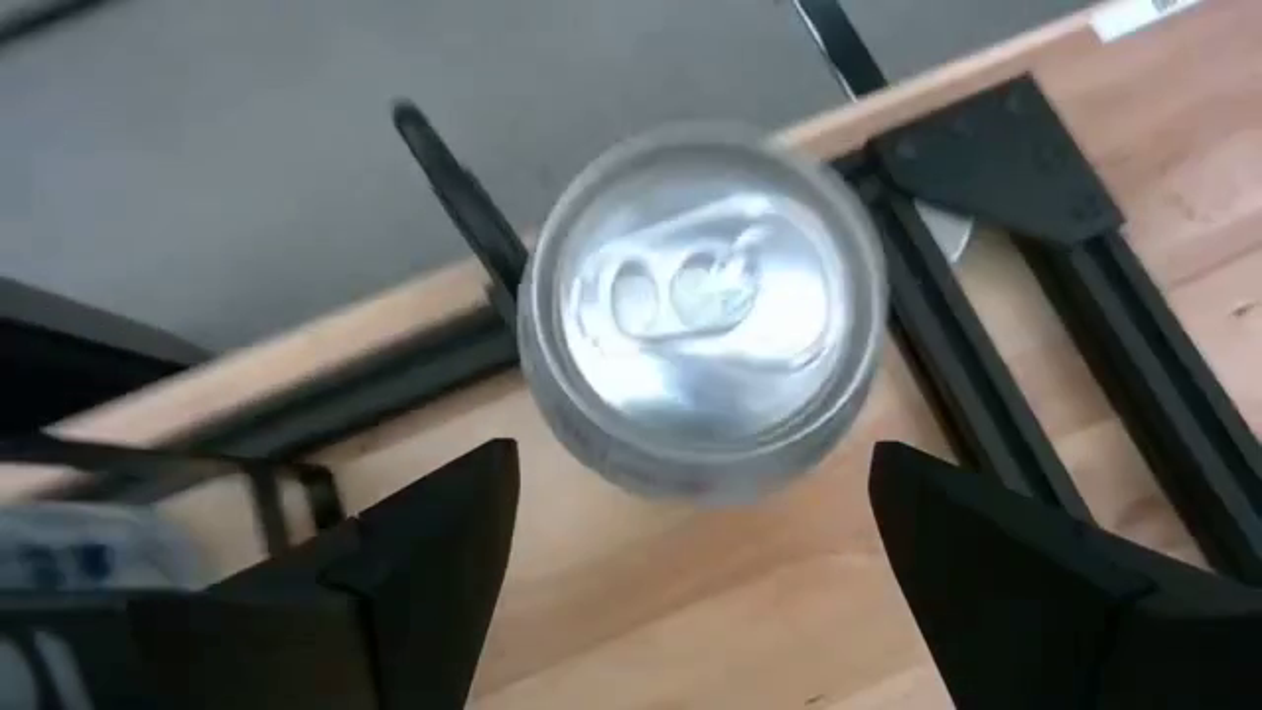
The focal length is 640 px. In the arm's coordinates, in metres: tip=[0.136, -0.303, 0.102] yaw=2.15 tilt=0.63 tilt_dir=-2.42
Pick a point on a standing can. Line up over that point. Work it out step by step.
Standing can: pixel (702, 306)
Where the gripper would land: (699, 467)
Error right in the picture ~ 0.001 m
Error up in the picture ~ 0.028 m
Picture right, in the arm's axes = (cos(yaw), sin(yaw)) = (cos(2.15), sin(2.15)) = (-0.547, 0.837)
Picture up, in the arm's axes = (-sin(yaw), cos(yaw)) = (-0.837, -0.547)
Move = error right * picture right + error up * picture up = 0.001 * (-0.547, 0.837) + 0.028 * (-0.837, -0.547) = (-0.024, -0.014) m
Target = tip + move = (0.136, -0.303) + (-0.024, -0.014) = (0.112, -0.317) m
Length of the move = sqrt((-0.024)**2 + (-0.014)**2) = 0.028 m
Lined up to begin with (within 0.02 m)? 0.028 >= 0.02, so no
